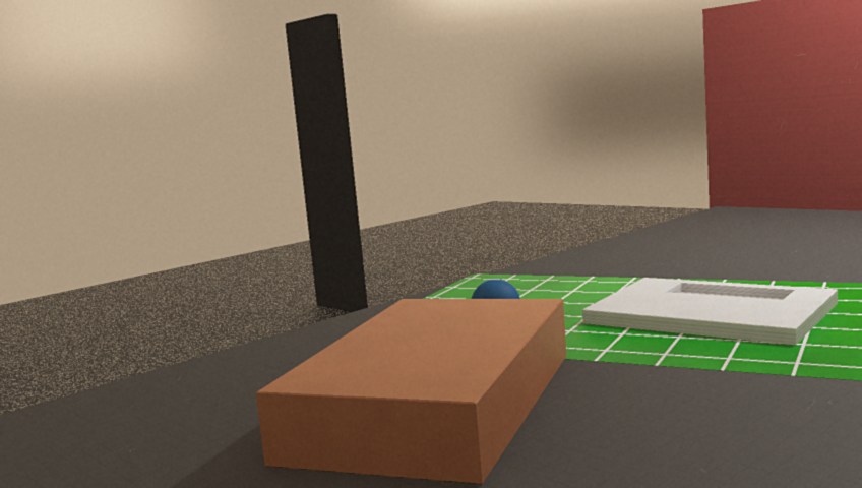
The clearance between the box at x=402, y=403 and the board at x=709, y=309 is 3.3 inches.
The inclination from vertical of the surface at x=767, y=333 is 0 degrees.
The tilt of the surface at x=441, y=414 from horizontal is 90 degrees.
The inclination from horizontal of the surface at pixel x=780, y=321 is 1 degree.
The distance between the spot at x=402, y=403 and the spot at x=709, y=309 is 13.1 inches.
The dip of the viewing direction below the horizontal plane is 10 degrees.
